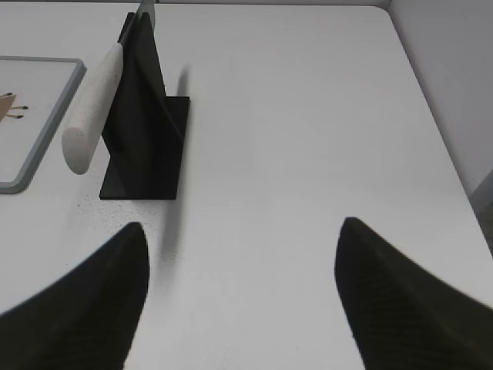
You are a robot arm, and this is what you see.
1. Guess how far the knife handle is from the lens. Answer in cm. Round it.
25 cm
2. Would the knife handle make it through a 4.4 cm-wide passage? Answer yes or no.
yes
